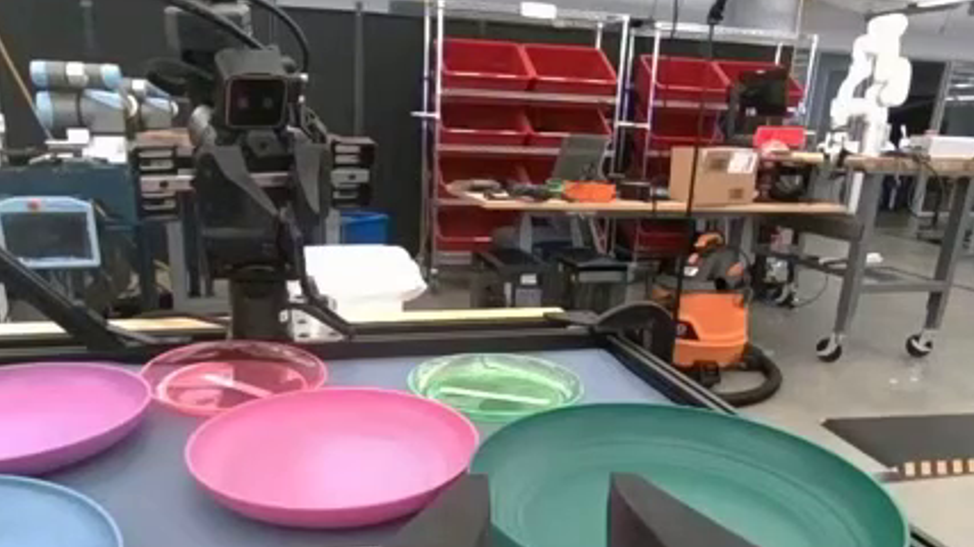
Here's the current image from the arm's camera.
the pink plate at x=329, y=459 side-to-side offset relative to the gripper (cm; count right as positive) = -11.1
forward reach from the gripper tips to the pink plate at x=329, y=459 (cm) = 36.6
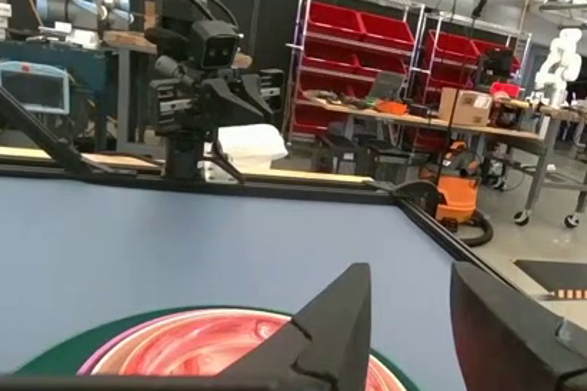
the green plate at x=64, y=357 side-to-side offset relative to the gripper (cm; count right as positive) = -18.9
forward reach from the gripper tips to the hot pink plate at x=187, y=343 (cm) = 15.1
